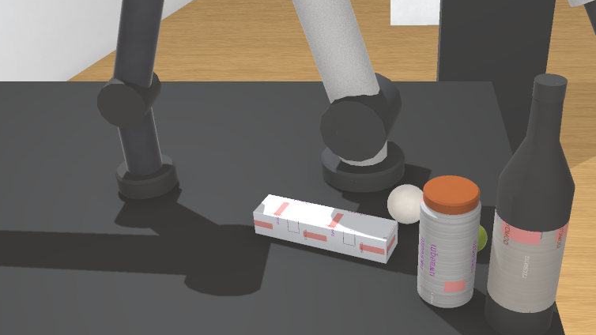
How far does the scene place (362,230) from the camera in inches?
34.76

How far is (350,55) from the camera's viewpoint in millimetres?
957

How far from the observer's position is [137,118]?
0.985 meters

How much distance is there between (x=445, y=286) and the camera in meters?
0.775

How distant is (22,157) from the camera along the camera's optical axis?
3.937 feet

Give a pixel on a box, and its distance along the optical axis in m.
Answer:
[326, 227], 0.893 m

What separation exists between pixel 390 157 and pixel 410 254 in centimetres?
20.6

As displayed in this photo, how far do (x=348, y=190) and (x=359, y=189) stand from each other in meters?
0.017

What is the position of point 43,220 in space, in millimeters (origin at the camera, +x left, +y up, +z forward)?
(384, -81, 1020)

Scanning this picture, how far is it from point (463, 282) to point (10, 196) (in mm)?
732

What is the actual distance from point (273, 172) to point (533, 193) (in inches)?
20.61

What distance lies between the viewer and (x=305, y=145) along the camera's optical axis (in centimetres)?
117.3

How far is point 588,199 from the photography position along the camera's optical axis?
97.68 inches

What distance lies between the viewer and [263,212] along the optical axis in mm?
933

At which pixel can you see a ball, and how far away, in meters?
(405, 204), 0.919 meters

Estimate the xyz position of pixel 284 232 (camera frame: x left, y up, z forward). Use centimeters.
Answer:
(1.8, -9.1, 93.1)

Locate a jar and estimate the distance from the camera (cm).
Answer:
(448, 241), 74.2 cm

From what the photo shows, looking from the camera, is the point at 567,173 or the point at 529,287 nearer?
the point at 567,173

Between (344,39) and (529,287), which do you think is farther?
(344,39)

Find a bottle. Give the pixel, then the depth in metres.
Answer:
(531, 221), 0.668 metres

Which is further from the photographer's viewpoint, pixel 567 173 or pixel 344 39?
pixel 344 39
